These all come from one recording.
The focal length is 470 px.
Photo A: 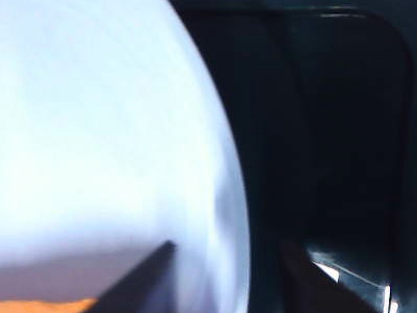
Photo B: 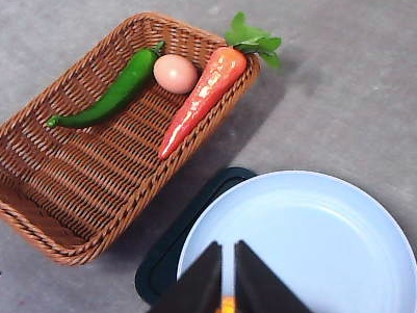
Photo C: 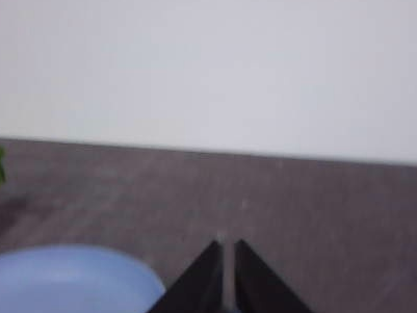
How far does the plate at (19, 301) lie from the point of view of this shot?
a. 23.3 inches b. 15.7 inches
b
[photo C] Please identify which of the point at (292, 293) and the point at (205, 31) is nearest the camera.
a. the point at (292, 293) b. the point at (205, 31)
a
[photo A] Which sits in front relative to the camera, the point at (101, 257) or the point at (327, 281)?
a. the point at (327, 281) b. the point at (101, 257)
a
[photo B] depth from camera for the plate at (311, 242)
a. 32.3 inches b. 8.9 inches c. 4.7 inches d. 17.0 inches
d
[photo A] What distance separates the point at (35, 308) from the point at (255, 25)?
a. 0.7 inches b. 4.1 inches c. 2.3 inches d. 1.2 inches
b
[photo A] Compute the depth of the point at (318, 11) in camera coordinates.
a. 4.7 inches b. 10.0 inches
a
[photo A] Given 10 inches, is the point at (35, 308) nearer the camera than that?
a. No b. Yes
b
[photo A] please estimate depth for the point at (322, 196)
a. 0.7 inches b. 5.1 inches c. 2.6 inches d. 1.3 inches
b
